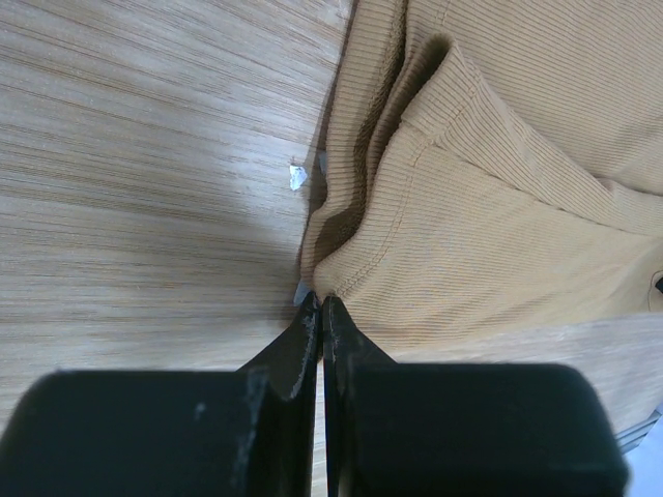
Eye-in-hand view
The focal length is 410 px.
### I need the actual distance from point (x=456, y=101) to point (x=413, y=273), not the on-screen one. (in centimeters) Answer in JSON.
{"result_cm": 7.0}

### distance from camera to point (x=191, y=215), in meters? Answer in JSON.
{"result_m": 0.114}

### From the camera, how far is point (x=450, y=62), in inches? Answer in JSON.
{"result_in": 5.0}

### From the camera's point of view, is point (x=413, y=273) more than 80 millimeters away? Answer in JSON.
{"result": true}

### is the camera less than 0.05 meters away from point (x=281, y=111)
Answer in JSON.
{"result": false}

